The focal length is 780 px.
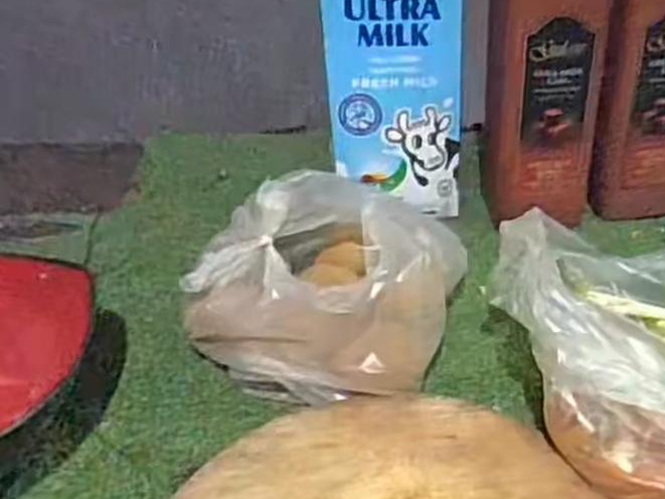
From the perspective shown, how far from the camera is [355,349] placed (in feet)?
1.483

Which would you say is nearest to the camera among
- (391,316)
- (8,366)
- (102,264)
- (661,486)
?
(661,486)

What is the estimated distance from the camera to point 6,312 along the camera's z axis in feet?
1.762

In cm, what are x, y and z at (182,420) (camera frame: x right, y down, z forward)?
(-8.6, 10.3, 48.5)

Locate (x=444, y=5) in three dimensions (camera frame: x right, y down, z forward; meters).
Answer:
(0.077, -0.162, 0.533)

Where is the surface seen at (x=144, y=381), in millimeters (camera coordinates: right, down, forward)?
(-114, 85, 515)

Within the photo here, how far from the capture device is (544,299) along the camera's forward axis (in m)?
0.395

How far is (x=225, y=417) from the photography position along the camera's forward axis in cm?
48.0

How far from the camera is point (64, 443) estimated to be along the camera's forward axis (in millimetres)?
479

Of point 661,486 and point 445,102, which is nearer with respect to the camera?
point 661,486

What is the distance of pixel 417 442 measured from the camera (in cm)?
42.2

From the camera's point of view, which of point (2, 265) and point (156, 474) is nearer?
point (156, 474)

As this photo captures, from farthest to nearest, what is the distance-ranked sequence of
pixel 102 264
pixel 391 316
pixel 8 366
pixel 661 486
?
pixel 102 264, pixel 8 366, pixel 391 316, pixel 661 486

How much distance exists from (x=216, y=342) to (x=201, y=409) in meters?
0.042

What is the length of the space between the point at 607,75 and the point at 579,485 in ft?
0.999

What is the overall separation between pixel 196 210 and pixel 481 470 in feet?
1.125

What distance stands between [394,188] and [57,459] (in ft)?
0.948

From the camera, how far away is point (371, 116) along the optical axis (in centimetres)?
57.2

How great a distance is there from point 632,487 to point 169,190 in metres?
0.451

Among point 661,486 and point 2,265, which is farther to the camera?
point 2,265

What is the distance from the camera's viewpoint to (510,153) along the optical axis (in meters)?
0.566

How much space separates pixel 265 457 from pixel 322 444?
0.101 ft

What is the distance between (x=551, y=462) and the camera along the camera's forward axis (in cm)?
40.7
